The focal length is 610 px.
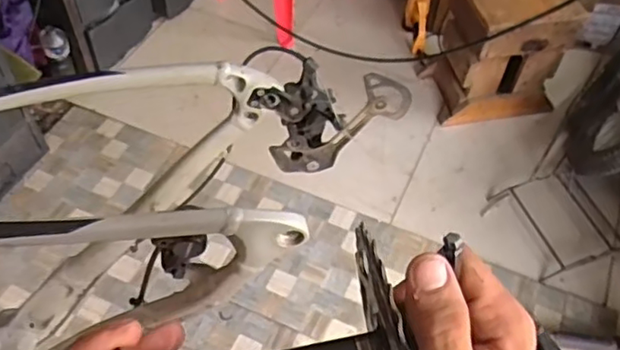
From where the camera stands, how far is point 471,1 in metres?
1.713

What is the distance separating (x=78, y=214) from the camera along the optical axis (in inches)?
66.67

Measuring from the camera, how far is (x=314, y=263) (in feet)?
5.388

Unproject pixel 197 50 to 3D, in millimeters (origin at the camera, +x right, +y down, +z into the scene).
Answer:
(-419, -464, 2273)

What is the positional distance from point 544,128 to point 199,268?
1762mm

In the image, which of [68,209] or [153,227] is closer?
[153,227]

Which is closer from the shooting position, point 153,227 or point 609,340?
point 153,227

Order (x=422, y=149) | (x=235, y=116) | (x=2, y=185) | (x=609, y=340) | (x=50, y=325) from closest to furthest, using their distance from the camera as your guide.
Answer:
(x=235, y=116)
(x=50, y=325)
(x=609, y=340)
(x=2, y=185)
(x=422, y=149)

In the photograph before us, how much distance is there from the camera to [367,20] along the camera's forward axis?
7.287 feet

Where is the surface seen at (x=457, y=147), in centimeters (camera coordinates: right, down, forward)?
(46.0, -8.7, 190.5)

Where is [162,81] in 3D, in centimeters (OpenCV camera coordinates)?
(-13.3, -8.5, 55.0)

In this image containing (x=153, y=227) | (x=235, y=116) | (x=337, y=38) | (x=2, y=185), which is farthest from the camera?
(x=337, y=38)

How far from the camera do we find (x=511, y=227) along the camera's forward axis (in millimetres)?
1736

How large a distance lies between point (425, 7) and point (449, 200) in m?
0.698

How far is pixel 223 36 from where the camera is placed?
89.24 inches

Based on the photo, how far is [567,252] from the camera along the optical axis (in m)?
1.663

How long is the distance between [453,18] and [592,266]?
812mm

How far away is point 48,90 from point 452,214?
1.409 meters

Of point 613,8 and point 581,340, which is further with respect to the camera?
point 613,8

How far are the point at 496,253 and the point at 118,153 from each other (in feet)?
3.773

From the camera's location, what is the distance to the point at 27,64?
1.725 meters

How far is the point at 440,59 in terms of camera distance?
1.963 metres

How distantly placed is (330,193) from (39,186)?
0.838m
